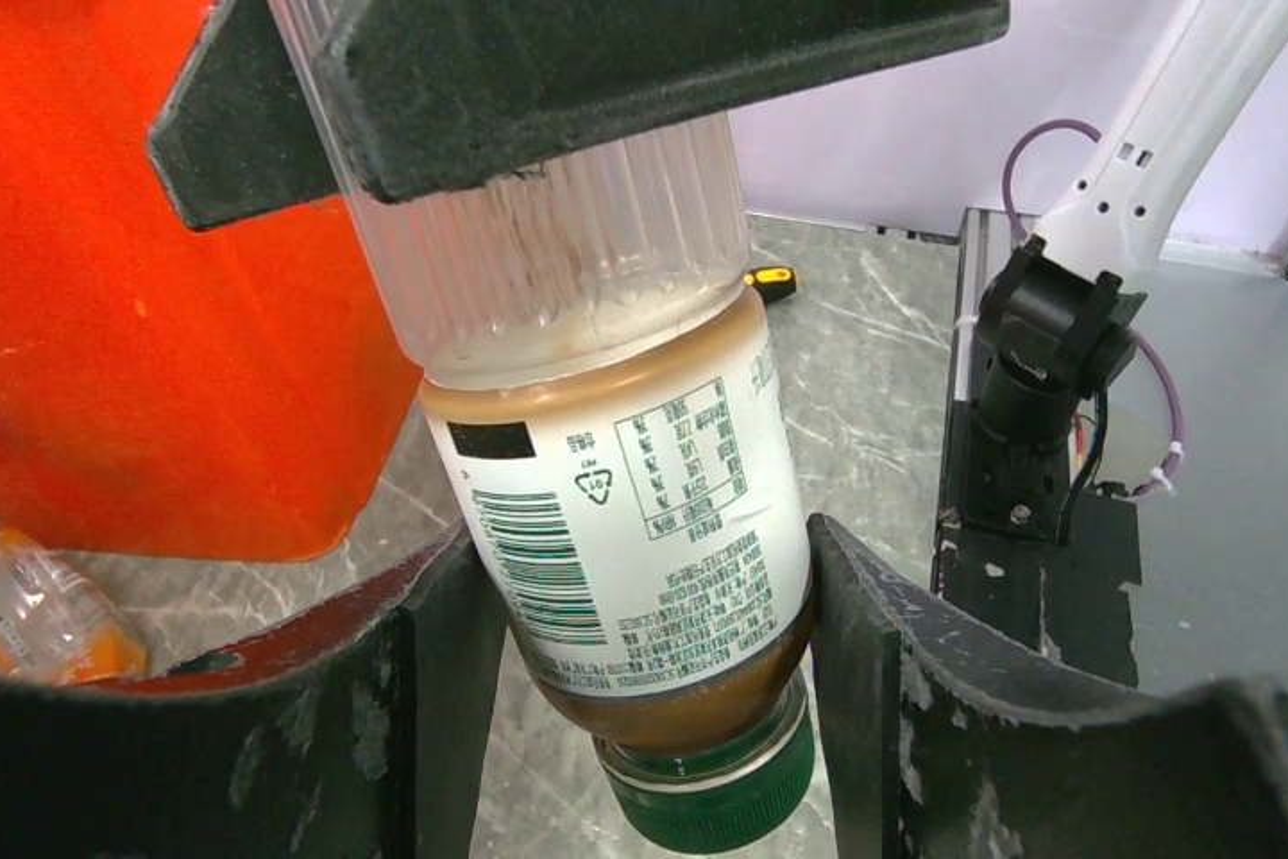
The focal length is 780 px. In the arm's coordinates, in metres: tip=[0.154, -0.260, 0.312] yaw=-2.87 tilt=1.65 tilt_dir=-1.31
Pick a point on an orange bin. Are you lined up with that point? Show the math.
Orange bin: pixel (176, 376)
Going straight down, the gripper lands at: (662, 524)
Gap right in the image ≈ -0.242 m
Gap up in the image ≈ 0.178 m
Image right, in the arm's axes = (cos(yaw), sin(yaw)) = (cos(-2.87), sin(-2.87)) = (-0.963, -0.268)
Image up, in the arm's axes = (-sin(yaw), cos(yaw)) = (0.268, -0.963)
Move = gap right × image right + gap up × image up = -0.242 × (-0.963, -0.268) + 0.178 × (0.268, -0.963) = (0.281, -0.107) m
New position = tip + move = (0.154, -0.260) + (0.281, -0.107) = (0.435, -0.367) m
Length of the move = √(0.281² + (-0.107)²) = 0.301 m
Lined up (within 0.02 m)? 0.301 ≥ 0.02, so no
